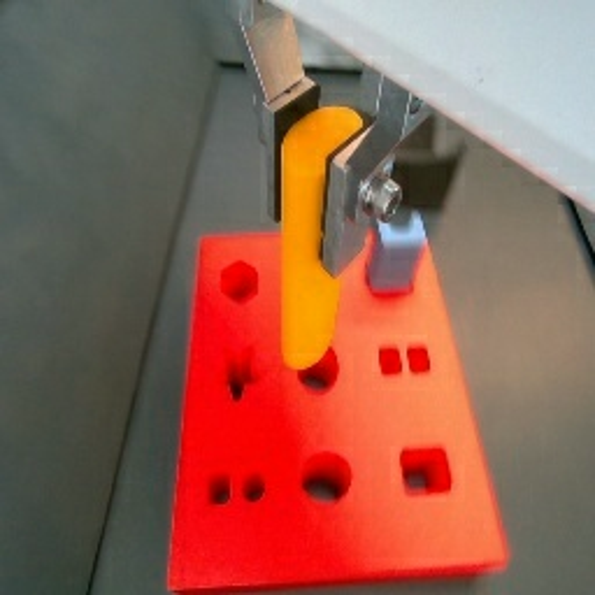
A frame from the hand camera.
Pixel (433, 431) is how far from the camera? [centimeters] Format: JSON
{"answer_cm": 28.2}
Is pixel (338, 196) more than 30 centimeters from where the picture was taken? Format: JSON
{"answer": false}
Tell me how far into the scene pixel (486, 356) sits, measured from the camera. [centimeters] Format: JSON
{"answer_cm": 36.7}
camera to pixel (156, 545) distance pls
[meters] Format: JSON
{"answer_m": 0.288}
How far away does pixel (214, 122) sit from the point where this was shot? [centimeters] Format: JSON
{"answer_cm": 52.6}
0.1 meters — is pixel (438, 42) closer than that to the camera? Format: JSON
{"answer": true}
